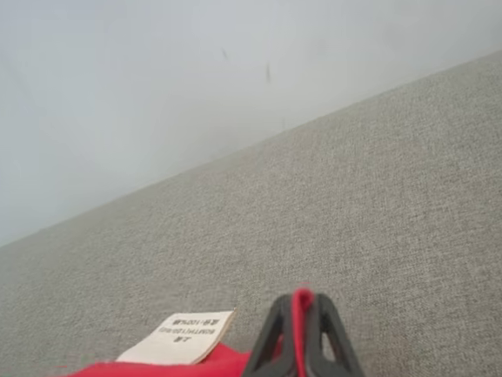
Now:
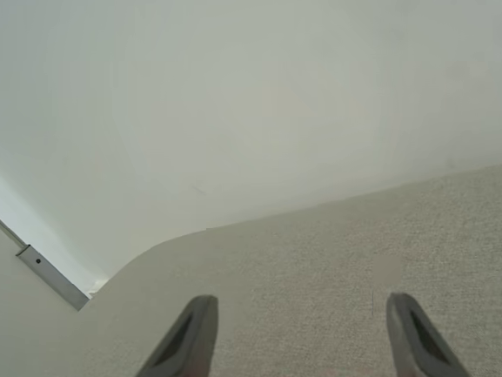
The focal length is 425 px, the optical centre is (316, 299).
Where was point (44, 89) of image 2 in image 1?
out of view
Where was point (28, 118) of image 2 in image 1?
out of view
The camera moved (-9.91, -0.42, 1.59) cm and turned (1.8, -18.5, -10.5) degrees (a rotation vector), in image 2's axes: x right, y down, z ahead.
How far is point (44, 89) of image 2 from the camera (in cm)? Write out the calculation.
In image 1: out of view, so can't triangulate
Estimated depth: about 71.1 cm
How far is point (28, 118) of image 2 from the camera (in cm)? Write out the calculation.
In image 1: out of view, so can't triangulate
Estimated depth: about 78.4 cm
